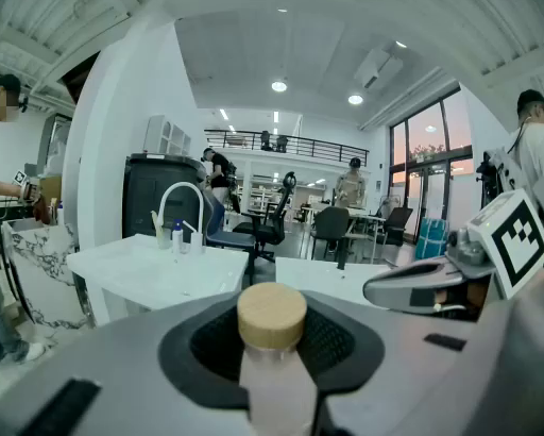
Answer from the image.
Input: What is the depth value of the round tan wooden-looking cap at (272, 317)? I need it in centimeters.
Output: 7.5
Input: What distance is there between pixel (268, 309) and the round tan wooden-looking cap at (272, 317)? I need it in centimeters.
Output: 0.5
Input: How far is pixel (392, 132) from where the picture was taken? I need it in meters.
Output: 4.749
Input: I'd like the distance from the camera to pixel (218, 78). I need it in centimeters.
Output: 414.2
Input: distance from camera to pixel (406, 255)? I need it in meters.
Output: 2.831
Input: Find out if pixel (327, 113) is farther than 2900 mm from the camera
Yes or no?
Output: yes
